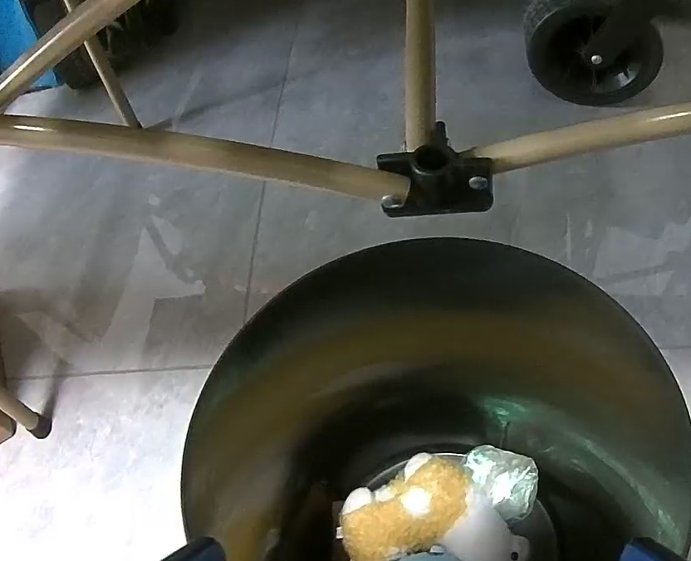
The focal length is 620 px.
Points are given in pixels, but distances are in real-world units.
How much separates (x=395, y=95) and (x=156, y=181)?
1.050 feet

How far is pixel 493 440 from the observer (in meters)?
0.456

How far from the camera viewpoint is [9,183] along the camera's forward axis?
0.830m

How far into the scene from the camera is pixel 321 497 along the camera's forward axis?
408 mm

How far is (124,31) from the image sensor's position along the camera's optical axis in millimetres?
704

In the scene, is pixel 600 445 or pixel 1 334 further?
pixel 1 334

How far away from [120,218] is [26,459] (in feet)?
1.009

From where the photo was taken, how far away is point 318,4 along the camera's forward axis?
0.946 meters

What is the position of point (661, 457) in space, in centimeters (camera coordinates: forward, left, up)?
(24.4, -14.1, -7.6)

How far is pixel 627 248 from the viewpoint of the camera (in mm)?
599

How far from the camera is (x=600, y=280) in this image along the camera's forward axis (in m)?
0.581

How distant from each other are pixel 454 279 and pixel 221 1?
0.902m

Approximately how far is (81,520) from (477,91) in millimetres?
671

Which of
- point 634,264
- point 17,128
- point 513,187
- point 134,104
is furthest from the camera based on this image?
point 134,104

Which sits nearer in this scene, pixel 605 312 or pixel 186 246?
pixel 605 312

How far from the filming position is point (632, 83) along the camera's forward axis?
2.208 feet

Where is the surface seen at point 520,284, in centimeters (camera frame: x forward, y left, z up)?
(29.7, -8.5, -0.1)

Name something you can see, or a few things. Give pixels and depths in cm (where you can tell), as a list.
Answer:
- yellow plush toy [399,514]: 40.0 cm
- black round bin [428,302]: 32.7 cm
- crumpled clear wrapper [503,476]
- cart wheel [590,41]: 64.2 cm
